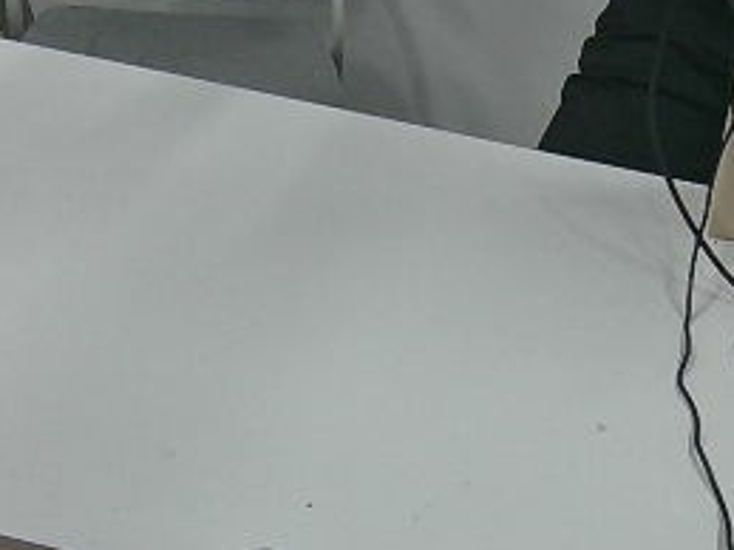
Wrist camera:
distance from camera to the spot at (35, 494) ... 29.3 inches.
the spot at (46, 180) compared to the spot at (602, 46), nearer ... The spot at (46, 180).
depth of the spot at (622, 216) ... 42.5 inches.
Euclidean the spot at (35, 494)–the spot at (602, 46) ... 31.3 inches.
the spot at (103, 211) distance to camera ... 40.5 inches.
